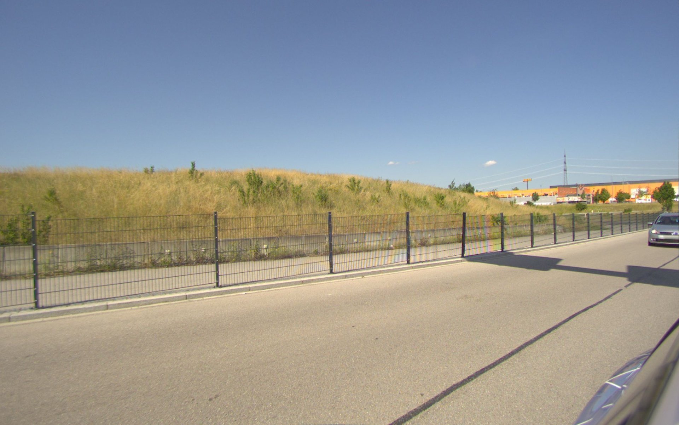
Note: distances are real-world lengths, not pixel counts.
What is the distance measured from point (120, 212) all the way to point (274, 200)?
8.19 meters

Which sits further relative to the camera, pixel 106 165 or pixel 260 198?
pixel 106 165

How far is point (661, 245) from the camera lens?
15365mm

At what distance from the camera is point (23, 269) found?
329 inches

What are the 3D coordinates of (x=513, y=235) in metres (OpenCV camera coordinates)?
(11.47, 1.67, 22.60)

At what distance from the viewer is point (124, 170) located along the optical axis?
20392mm

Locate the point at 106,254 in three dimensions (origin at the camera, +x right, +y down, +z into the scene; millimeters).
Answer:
(-6101, 1194, 9392)

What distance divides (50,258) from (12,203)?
6397 mm

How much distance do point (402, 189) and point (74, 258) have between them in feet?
83.7

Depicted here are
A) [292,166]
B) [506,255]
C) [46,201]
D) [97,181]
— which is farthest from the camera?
[292,166]

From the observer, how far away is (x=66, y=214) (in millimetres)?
13199

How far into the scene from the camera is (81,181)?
1830 centimetres

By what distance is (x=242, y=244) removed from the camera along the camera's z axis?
37.6 ft

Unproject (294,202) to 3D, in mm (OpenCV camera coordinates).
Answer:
(-2384, -314, 20581)

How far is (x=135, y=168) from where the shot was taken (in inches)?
832

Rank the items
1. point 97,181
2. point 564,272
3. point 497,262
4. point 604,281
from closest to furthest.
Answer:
point 604,281
point 564,272
point 497,262
point 97,181

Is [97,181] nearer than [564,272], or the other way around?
[564,272]

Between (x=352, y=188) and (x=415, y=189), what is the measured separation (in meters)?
8.31

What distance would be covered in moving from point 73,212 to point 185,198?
13.4ft

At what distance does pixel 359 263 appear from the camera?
32.9 ft

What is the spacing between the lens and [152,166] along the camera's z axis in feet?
71.0

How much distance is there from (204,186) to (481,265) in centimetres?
1425
